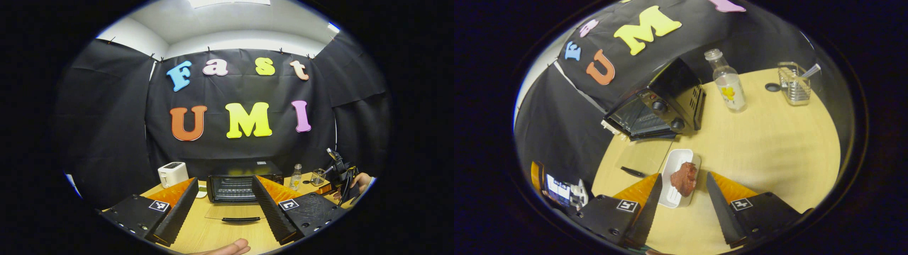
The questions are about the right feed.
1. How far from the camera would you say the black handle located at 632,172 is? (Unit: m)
0.305 metres
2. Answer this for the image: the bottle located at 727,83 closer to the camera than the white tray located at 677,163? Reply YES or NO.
YES
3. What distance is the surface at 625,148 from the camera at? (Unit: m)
0.571 metres
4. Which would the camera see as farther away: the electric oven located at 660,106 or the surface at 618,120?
the surface at 618,120
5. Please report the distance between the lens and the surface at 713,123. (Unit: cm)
32.4 centimetres
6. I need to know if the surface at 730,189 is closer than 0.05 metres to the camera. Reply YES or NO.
NO
